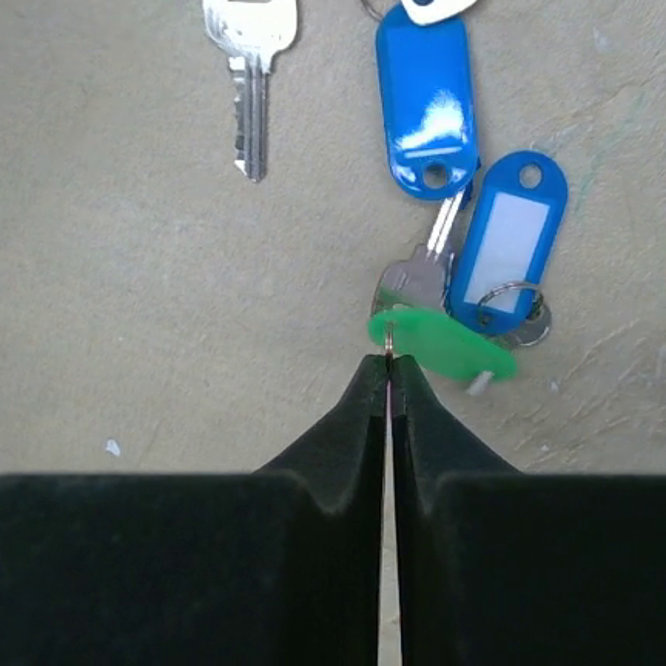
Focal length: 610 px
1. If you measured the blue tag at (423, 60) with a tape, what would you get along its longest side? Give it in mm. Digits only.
41
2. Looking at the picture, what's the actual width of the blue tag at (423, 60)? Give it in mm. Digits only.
22
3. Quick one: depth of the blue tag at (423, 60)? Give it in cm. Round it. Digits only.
15
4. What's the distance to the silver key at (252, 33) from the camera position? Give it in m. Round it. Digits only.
0.15
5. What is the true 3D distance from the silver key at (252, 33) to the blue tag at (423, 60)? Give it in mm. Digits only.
45
